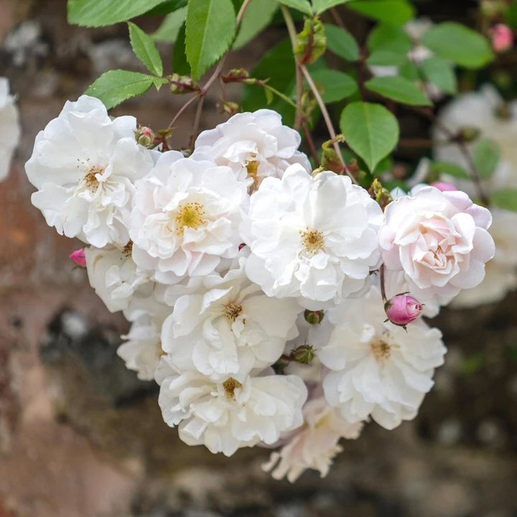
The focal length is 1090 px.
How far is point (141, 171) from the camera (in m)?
0.334
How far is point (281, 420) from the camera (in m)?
0.351
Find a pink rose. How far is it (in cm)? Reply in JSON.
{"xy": [437, 242], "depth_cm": 32.1}
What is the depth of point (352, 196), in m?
0.324
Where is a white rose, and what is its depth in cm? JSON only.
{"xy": [87, 172], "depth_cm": 33.6}
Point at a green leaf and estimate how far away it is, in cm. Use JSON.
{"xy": [121, 86], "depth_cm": 34.8}
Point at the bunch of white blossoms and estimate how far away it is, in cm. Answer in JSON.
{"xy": [258, 277], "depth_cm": 32.0}
